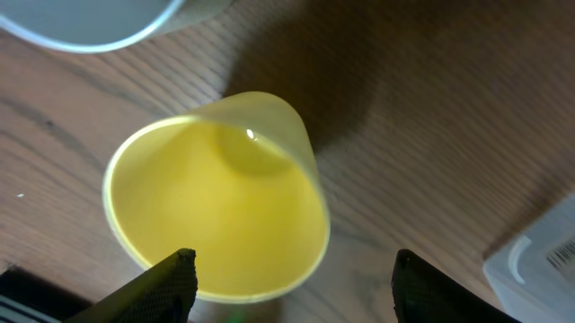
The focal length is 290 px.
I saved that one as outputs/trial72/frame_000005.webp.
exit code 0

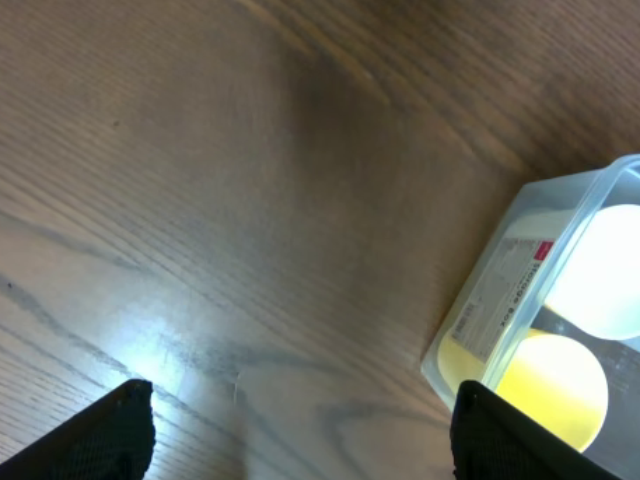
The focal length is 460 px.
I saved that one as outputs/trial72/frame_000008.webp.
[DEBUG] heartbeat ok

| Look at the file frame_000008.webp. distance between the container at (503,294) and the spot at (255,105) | 19.6 cm. |
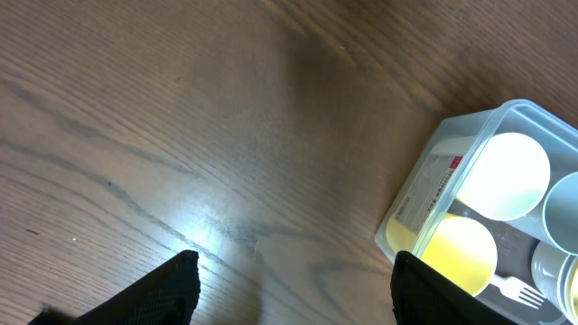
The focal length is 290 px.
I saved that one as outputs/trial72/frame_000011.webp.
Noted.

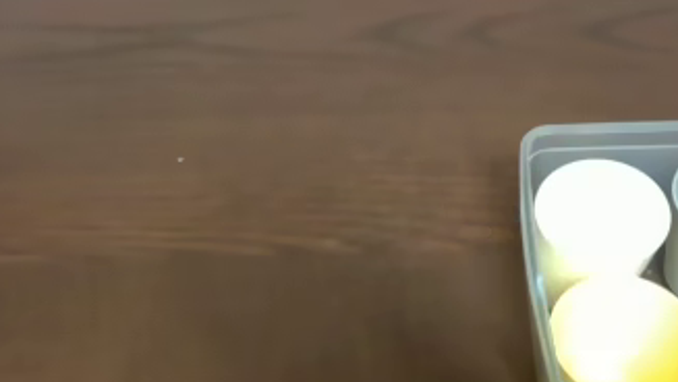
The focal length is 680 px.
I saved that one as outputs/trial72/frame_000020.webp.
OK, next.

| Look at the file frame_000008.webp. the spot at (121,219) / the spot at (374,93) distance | 19.1 cm. |
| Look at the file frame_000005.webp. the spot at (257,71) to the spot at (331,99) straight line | 4.3 cm. |
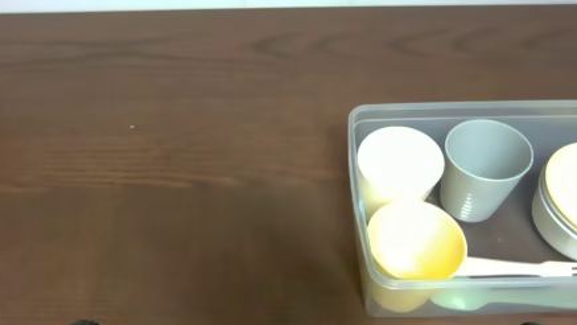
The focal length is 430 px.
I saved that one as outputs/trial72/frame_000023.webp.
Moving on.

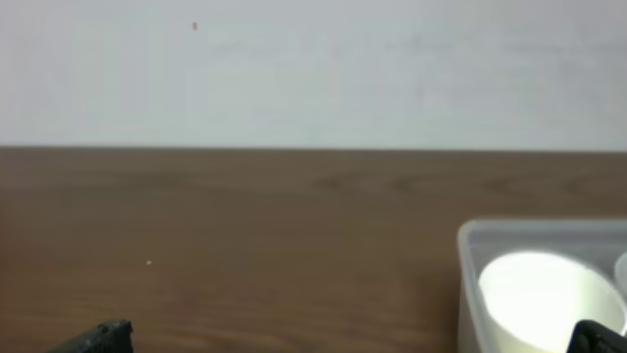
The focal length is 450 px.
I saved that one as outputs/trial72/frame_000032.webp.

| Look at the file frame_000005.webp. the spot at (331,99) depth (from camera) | 16.1 cm. |
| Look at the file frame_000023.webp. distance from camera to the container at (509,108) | 40.5 cm. |
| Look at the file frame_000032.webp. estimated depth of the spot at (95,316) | 36.0 cm. |
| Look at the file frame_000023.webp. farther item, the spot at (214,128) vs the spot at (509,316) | The spot at (214,128). |
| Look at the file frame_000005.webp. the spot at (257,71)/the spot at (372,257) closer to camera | The spot at (257,71). |
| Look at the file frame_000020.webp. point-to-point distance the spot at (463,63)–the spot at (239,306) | 29.1 cm. |
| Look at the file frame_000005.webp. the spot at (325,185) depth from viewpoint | 18.4 cm. |
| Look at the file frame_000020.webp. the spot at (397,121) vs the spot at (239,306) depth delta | 10.1 cm. |
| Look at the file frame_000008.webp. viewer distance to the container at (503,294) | 27.3 cm. |
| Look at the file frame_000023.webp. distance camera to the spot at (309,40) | 63.5 cm. |
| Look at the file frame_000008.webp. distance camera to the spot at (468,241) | 33.5 cm. |
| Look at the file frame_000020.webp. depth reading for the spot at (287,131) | 56.2 cm. |
